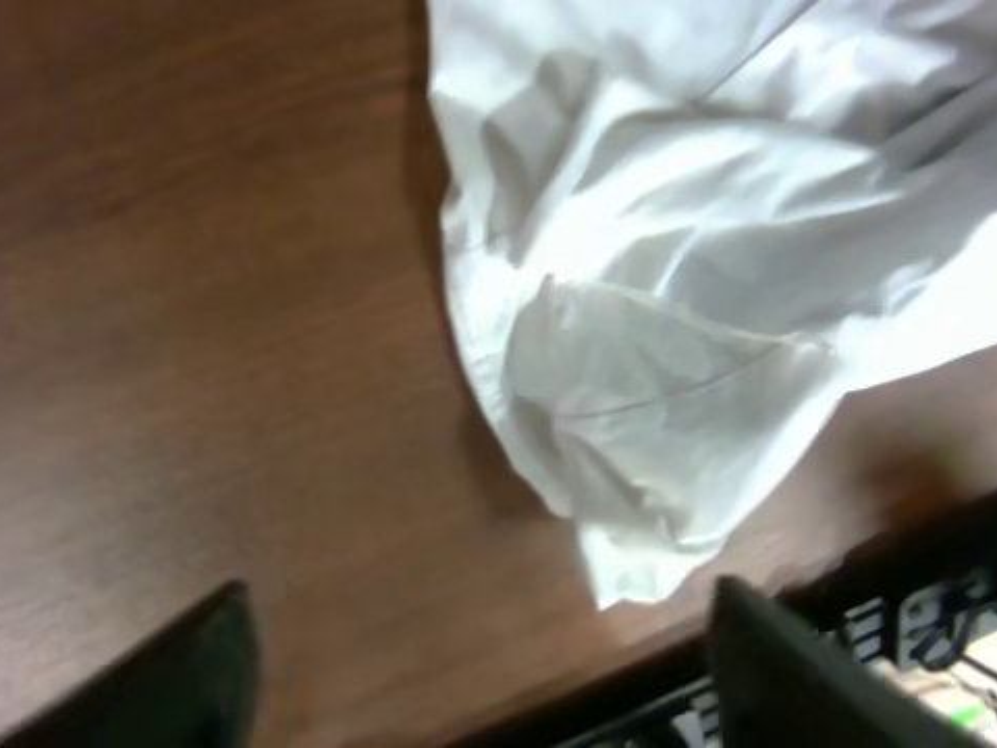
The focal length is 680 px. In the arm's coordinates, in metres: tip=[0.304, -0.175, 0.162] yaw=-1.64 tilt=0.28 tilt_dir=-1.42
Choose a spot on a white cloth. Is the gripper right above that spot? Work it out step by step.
White cloth: at (798, 196)
Where the gripper would land: (363, 291)
Offset right in the image ≈ 0.164 m
Offset up in the image ≈ 0.032 m
Image right, in the arm's axes = (cos(yaw), sin(yaw)) = (cos(-1.64), sin(-1.64)) = (-0.069, -0.998)
Image up, in the arm's axes = (-sin(yaw), cos(yaw)) = (0.998, -0.069)
Move = offset right × image right + offset up × image up = 0.164 × (-0.069, -0.998) + 0.032 × (0.998, -0.069) = (0.021, -0.166) m
Target = tip + move = (0.304, -0.175) + (0.021, -0.166) = (0.325, -0.341) m
Distance to move = √(0.021² + (-0.166)²) = 0.167 m
Lined up (within 0.02 m)? 0.167 ≥ 0.02, so no
